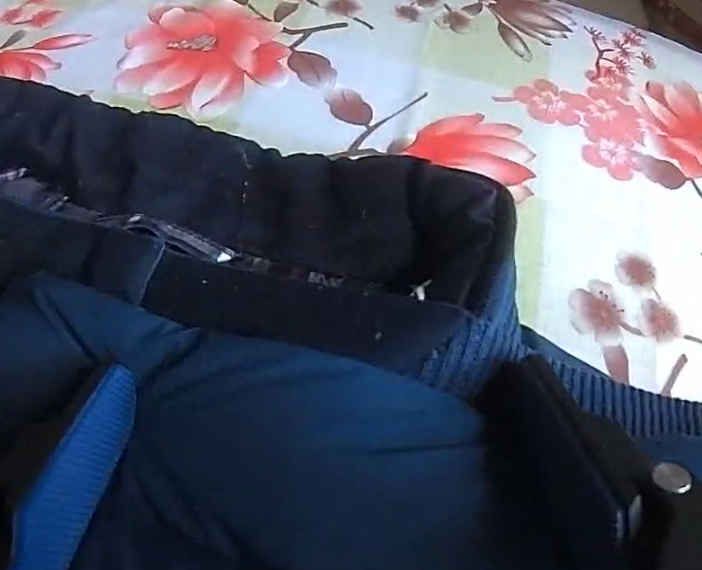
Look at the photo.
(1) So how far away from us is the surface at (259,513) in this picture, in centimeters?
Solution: 9.4 cm
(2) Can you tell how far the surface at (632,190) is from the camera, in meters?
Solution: 0.189 m
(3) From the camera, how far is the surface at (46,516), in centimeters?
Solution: 7.0 cm
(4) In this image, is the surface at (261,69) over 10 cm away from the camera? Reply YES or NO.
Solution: YES
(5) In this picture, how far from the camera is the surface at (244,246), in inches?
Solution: 6.0 in
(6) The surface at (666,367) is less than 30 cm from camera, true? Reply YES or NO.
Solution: YES
